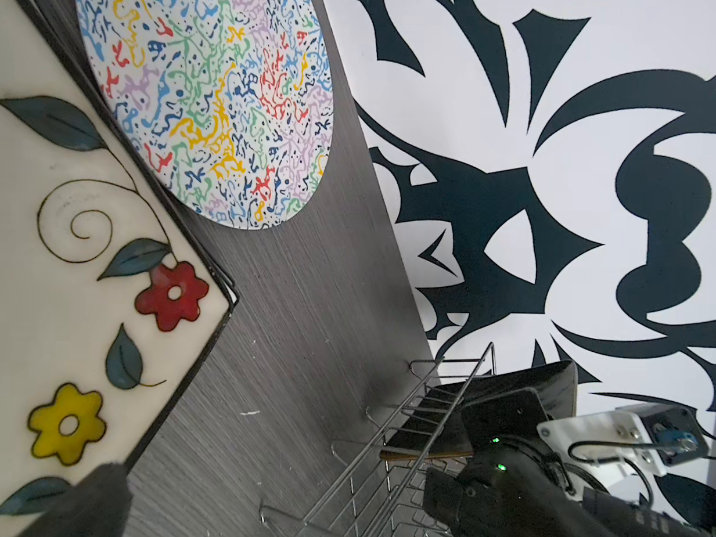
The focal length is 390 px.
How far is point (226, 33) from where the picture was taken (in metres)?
0.298

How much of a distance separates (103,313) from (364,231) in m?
0.354

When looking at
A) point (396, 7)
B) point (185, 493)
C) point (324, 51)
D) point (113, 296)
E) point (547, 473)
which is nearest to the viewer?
point (113, 296)

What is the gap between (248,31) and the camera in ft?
1.041

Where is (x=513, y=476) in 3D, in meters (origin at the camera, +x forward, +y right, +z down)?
(0.096, 0.035, 0.045)

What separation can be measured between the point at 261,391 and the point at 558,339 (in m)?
0.501

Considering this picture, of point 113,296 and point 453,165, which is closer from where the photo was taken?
point 113,296

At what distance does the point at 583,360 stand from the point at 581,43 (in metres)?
0.438

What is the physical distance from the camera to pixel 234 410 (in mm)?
311

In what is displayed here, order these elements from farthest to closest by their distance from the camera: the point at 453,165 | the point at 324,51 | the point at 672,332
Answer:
the point at 672,332 > the point at 453,165 > the point at 324,51

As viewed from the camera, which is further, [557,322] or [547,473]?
[557,322]

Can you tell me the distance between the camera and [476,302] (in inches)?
26.10

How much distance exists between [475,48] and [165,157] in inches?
14.13

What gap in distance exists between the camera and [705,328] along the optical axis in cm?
55.6

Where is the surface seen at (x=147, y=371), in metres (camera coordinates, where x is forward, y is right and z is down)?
(0.208, -0.120, 0.055)

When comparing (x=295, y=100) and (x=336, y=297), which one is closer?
(x=295, y=100)

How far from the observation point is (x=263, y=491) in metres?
0.340

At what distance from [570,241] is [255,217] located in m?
0.425

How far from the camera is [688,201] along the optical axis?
0.473m

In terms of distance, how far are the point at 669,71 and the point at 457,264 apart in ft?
1.021

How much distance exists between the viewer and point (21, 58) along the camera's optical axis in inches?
6.08

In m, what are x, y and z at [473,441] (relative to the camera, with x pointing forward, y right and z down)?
(0.354, 0.096, 0.140)

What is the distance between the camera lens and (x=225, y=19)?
0.973 ft
